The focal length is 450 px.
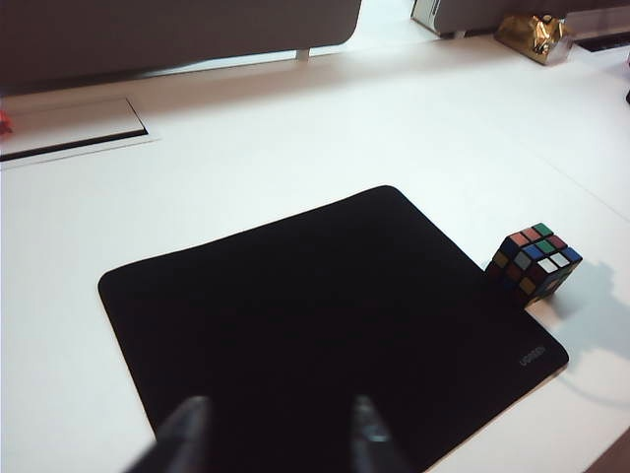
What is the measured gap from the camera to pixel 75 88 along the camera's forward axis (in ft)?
2.06

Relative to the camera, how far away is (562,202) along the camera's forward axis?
624mm

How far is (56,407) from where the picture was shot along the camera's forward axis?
0.34m

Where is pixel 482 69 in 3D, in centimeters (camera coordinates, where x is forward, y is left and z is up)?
(90.1, -31.9, 33.7)

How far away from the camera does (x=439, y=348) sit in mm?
423

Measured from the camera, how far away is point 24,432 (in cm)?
32.0

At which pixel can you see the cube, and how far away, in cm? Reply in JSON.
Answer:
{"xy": [534, 260], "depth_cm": 44.6}

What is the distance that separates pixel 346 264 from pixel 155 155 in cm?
27.9

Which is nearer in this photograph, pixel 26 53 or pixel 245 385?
pixel 245 385

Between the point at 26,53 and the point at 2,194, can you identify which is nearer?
the point at 2,194

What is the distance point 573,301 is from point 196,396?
407mm

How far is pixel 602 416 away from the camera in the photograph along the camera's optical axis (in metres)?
0.40

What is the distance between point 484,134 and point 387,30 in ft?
1.28

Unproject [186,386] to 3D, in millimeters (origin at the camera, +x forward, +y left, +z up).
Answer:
(360, 110, -119)

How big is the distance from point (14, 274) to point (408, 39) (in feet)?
2.76

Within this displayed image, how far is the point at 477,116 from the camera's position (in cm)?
75.9

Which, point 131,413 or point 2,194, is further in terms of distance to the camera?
point 2,194

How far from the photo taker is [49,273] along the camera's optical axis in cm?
41.5
